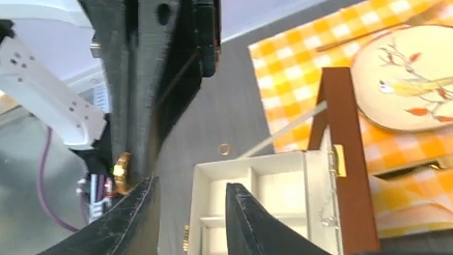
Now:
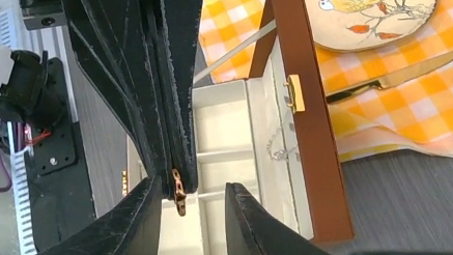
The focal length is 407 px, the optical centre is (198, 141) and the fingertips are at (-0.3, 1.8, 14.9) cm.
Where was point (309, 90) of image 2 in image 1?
[351, 159]
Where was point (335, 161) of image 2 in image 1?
[371, 223]
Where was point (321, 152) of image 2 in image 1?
[358, 212]
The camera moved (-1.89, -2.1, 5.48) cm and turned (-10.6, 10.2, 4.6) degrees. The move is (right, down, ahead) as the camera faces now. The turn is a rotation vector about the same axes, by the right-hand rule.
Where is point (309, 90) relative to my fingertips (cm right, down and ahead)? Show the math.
Match in image 1: (351, 159)
Lens distortion: small
Corrected for the turn = (351, 159) rotated by (10.6, -10.2, -4.6) degrees = (272, 75)
Parallax in x = 272 - 309 = -37 px
Pixels from centre = 272 - 198 = 74 px
Depth = (focal length * move right - pixels from centre * move ahead) / parallax = (407 * (-1.89) - 74 * 5.48) / (-37) = (-769.23 - 405.52) / (-37) = -1174.75 / (-37) = 31.8 cm
Right of the camera = (x - centre x) * depth / focal length = (309 - 198) * 31.8 / 407 = 8.7 cm
Down from the camera = (y - centre y) * depth / focal length = (90 - 141) * 31.8 / 407 = -4.0 cm
Offset = (right, down, depth) - fingertips = (8.7, -4.0, 31.8) - (-0.3, 1.8, 14.9) = (9.0, -5.8, 16.9) cm
Is that point where the fingertips would close? no
